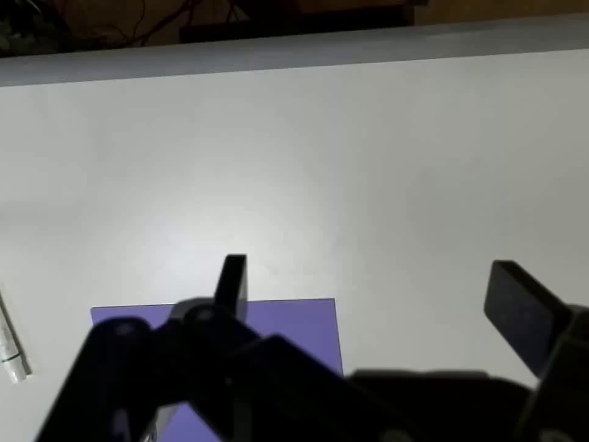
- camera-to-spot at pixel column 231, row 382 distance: 9.7 centimetres
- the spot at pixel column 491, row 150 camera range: 48.2 centimetres
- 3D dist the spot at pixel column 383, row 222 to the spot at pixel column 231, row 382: 43.4 centimetres
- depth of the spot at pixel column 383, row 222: 51.5 centimetres
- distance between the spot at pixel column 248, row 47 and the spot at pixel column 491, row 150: 28.4 centimetres
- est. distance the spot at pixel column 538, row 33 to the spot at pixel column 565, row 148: 11.9 centimetres
